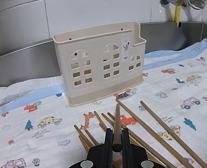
Operator: is the point at (102, 63) nearer to camera compared to the point at (70, 47)
Return a boolean.
Robot: false
Operator: Find out if the cream utensil holder at (100, 60) is farther than 0.72 m from the camera
Return a boolean.
Robot: false
Operator: In the actual world, the point at (145, 115) is how far from the cream utensil holder at (100, 60) in metres? Just the number.
Robot: 0.136
Operator: Say the depth of the point at (64, 133). Answer in metres. Just the number.
Robot: 0.269
Operator: Guess how far the point at (145, 115) is from the lens. Answer in metres. Just the number.
Robot: 0.294
